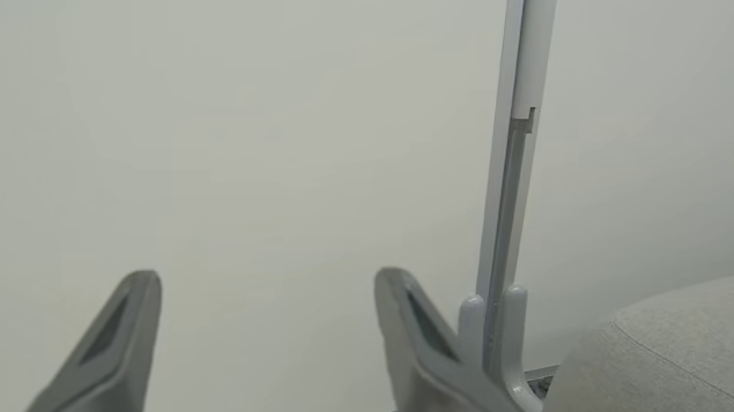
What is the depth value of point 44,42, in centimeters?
47.8 centimeters

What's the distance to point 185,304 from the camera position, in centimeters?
61.2 centimeters

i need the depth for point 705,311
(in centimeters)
56.7 centimeters

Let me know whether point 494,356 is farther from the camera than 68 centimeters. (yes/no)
yes

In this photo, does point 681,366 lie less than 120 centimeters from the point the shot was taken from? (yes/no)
yes

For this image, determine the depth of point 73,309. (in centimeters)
54.9 centimeters

